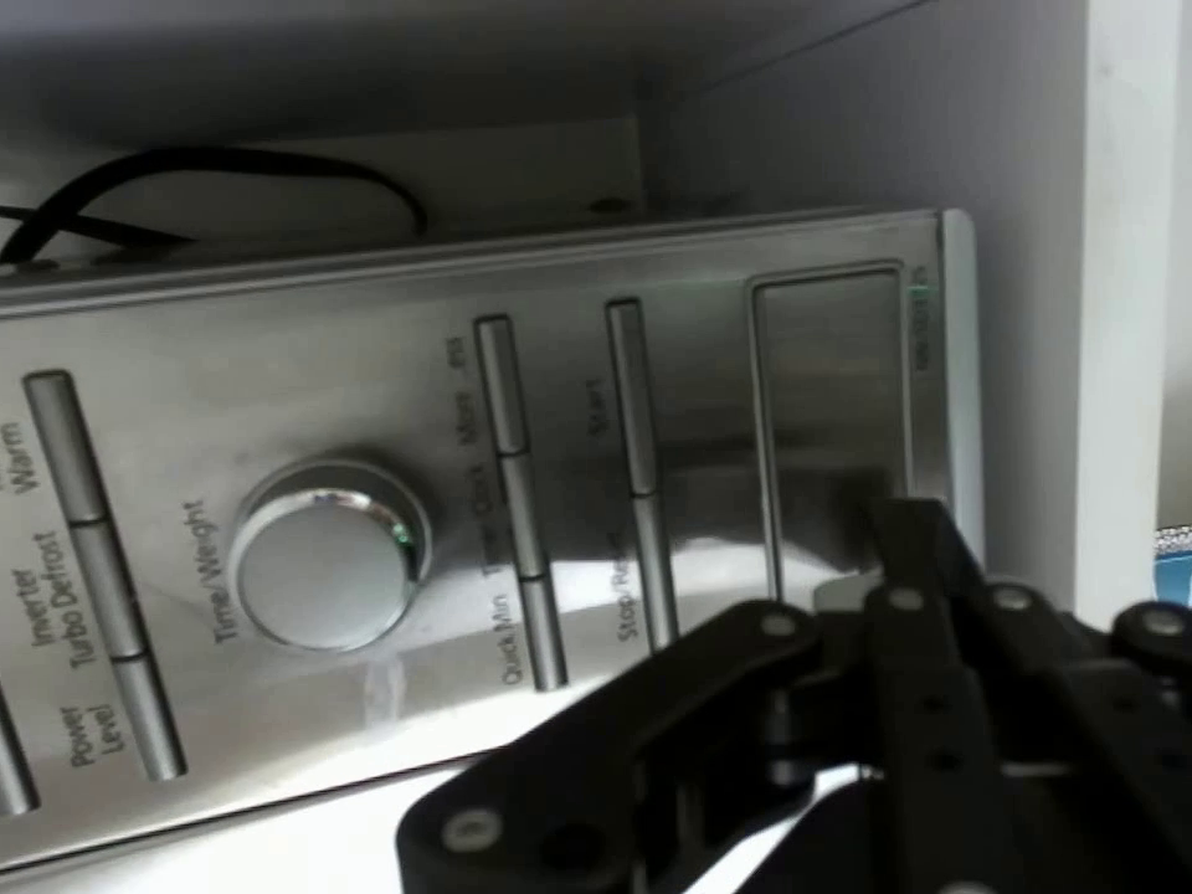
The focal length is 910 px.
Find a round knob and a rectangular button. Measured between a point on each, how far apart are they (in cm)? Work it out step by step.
Round knob: pixel (330, 535), depth ~ 13.5 cm
Rectangular button: pixel (49, 386), depth ~ 13.0 cm
Gap across the image ~ 4.4 cm
Depth gap = 13.5 - 13.0 = 0.5 cm
Distance = sqrt(gap across the image**2 + depth gap**2) = sqrt(4.4**2 + 0.5**2) = 4.4 cm
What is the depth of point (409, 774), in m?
0.16
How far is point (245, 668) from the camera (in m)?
0.15
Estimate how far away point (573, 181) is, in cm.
47.1
